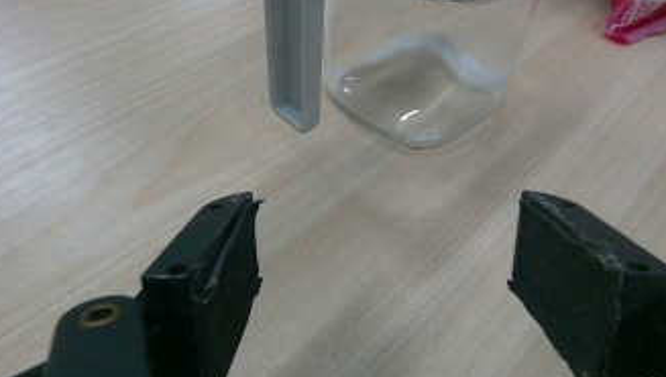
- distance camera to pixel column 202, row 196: 163 mm
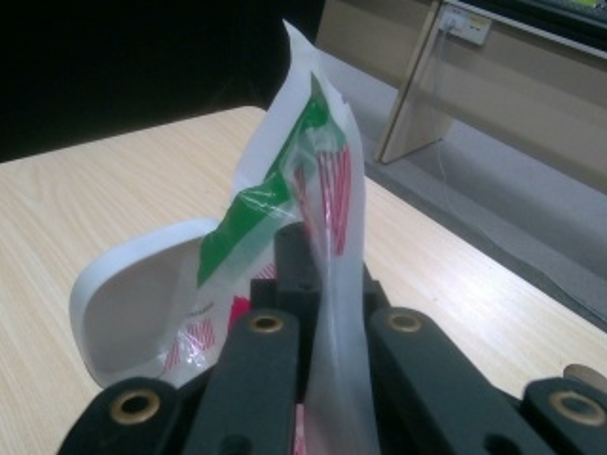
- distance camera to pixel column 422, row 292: 417 mm
